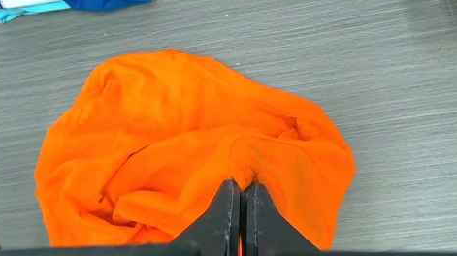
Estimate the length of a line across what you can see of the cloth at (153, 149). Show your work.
Actual span ≈ 32.2 cm
Endpoints: (42, 148), (351, 151)
Span in pixels = √((351 − 42)² + (151 − 148)²) = 309 px
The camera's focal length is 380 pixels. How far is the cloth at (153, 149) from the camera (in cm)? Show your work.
Depth = focal length × actual span / span in pixels = 380 × 32.2 / 309 = 39.6 cm
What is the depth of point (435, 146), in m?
0.38
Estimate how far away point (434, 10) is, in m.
0.41
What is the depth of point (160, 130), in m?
0.41
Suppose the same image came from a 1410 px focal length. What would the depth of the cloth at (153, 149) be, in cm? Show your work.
Depth = focal length × actual span / span in pixels = 1410 × 32.2 / 309 = 146.9 cm
